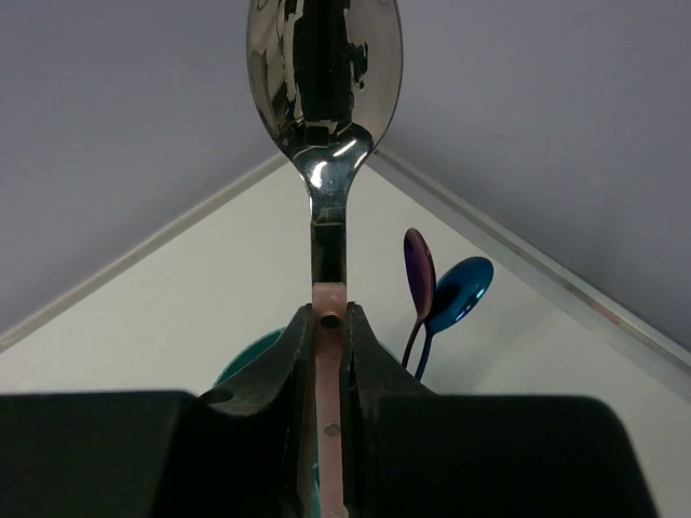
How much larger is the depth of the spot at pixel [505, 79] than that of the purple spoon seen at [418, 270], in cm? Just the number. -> 10.5
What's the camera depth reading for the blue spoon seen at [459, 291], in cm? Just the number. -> 25.0
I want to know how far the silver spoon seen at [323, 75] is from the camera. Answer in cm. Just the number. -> 10.8
